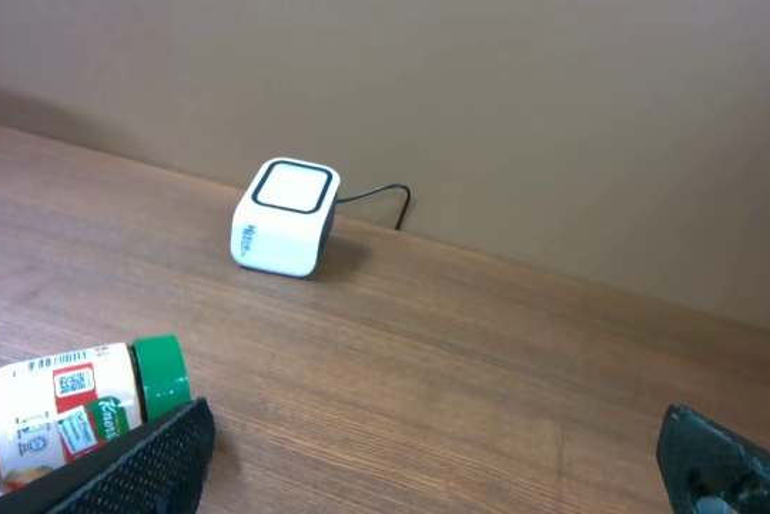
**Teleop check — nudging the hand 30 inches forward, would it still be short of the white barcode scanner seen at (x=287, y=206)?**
Nope

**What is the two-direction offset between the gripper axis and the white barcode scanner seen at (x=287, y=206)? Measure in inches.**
You'd move 6.1 inches left and 3.1 inches down.

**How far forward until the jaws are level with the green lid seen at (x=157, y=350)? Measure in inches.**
5.4 inches from the fingertips.

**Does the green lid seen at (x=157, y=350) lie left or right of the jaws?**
Looks like left.

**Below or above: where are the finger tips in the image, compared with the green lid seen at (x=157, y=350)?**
In the image, the finger tips are below the green lid seen at (x=157, y=350).

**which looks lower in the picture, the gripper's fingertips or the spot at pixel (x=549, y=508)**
In the picture, the spot at pixel (x=549, y=508) appears lower than the gripper's fingertips.

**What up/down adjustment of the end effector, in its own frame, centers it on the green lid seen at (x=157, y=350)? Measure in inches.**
Shift 3.3 inches down.

